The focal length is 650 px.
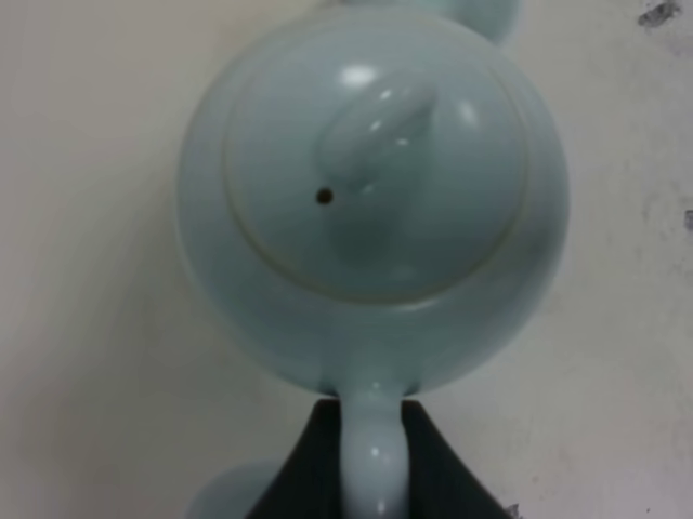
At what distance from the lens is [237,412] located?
0.814 ft

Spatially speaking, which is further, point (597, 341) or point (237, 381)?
point (237, 381)

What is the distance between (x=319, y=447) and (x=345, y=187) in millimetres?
141

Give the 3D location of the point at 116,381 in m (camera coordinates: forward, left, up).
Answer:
(0.263, 0.094, -0.047)

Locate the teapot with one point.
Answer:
(374,195)

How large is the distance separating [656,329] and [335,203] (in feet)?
0.372

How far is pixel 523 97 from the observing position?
0.753 feet

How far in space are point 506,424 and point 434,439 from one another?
0.127m

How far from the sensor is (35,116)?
0.287m

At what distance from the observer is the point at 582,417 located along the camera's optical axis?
8.51 inches

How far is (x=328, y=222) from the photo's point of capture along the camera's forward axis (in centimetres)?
23.0

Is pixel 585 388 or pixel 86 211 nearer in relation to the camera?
pixel 585 388

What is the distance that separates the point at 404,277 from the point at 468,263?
0.88 inches

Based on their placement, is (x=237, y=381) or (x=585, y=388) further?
(x=237, y=381)

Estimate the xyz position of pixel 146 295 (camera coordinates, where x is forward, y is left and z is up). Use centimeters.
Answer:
(26.4, 8.2, -1.3)

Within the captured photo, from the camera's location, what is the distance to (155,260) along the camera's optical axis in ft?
0.867

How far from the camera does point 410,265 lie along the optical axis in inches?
8.84

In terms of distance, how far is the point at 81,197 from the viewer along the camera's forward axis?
277mm
